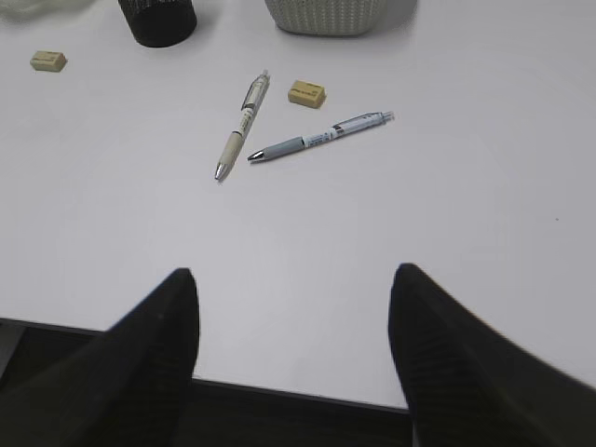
Along the camera's viewing axis, point [97, 255] is 38.3cm out.
Measured from the camera, the closer of point [108, 219] and point [153, 372] is point [153, 372].
In this image, the depth of point [257, 188] is roughly 40.5cm.
Point [34, 18] is at a depth of 58.4cm.
